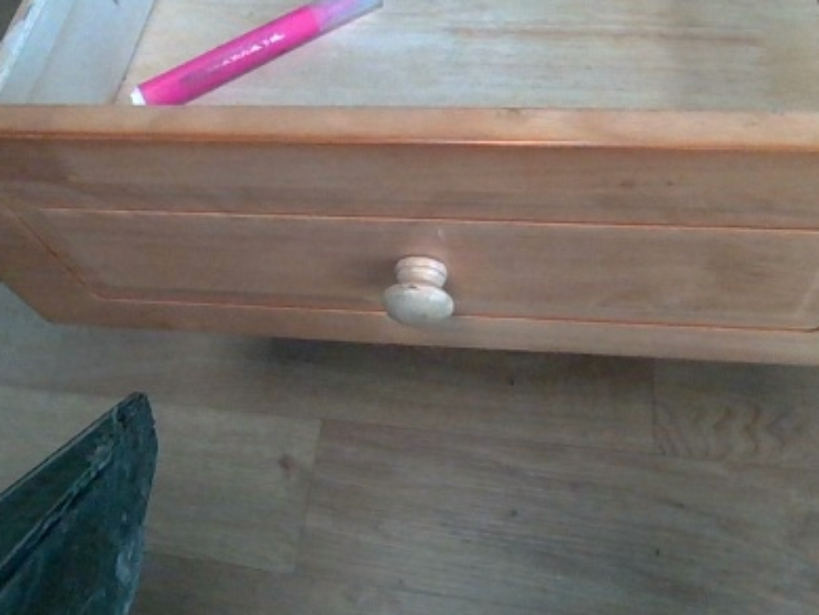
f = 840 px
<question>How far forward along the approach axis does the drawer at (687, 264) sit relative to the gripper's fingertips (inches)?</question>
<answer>Approx. 6.2 inches</answer>
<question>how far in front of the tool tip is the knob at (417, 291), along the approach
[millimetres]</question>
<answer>Approx. 157 millimetres</answer>
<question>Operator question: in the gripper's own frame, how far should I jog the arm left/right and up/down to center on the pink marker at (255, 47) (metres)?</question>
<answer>Left by 0.084 metres, down by 0.055 metres</answer>
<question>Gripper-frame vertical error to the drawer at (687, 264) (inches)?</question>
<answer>Down by 3.1 inches</answer>
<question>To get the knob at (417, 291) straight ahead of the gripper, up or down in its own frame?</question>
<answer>Down</answer>
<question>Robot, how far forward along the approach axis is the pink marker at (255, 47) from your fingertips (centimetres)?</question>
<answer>Approx. 31.0 centimetres</answer>
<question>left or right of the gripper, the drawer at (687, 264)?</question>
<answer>Right</answer>
